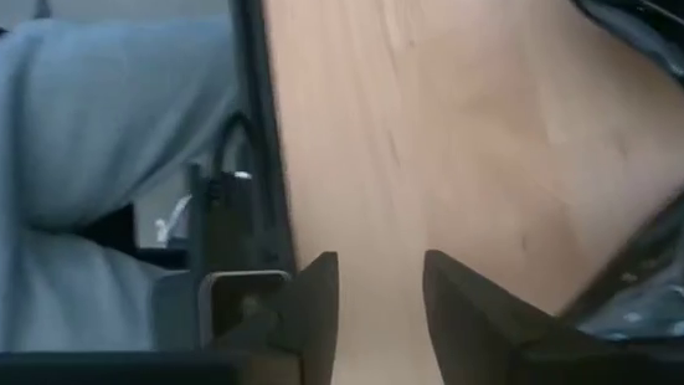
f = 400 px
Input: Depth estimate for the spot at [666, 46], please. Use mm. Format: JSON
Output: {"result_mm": 99}
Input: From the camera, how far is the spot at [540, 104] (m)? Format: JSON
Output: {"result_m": 0.134}
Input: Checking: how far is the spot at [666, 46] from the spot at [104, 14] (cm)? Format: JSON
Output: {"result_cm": 200.7}
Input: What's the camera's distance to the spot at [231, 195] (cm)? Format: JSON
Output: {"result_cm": 16.3}
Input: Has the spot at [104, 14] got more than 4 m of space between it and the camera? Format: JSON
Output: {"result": false}
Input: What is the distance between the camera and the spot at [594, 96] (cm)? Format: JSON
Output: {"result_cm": 12.7}
